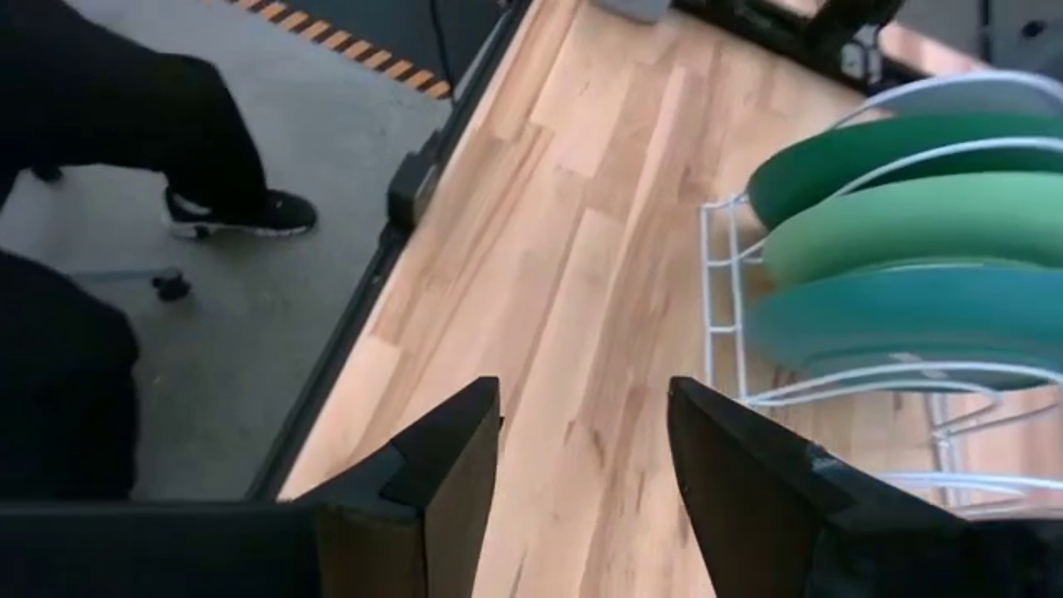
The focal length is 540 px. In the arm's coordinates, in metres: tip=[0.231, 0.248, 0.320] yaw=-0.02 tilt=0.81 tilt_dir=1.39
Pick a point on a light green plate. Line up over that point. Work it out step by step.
Light green plate: at (969, 218)
Where the gripper would land: (473, 508)
Gap right in the image ≈ 0.284 m
Gap up in the image ≈ 0.159 m
Image right, in the arm's axes = (cos(yaw), sin(yaw)) = (cos(-0.02), sin(-0.02)) = (1.000, -0.020)
Image up, in the arm's axes = (-sin(yaw), cos(yaw)) = (0.020, 1.000)
Move = gap right × image right + gap up × image up = 0.284 × (1.000, -0.020) + 0.159 × (0.020, 1.000) = (0.287, 0.153) m
New position = tip + move = (0.231, 0.248) + (0.287, 0.153) = (0.518, 0.401) m
Length of the move = √(0.287² + 0.153²) = 0.325 m
Already lined up (within 0.02 m)? 0.325 ≥ 0.02, so no
